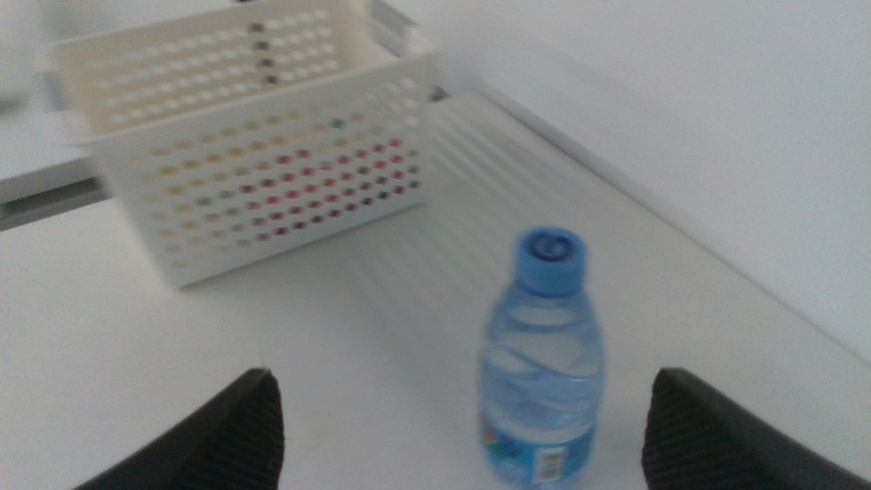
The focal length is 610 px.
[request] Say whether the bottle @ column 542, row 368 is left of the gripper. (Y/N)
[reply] N
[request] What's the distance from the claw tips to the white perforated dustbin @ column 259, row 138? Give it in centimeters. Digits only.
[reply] 35.5
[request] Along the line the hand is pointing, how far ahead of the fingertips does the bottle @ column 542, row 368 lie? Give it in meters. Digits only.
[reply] 0.160
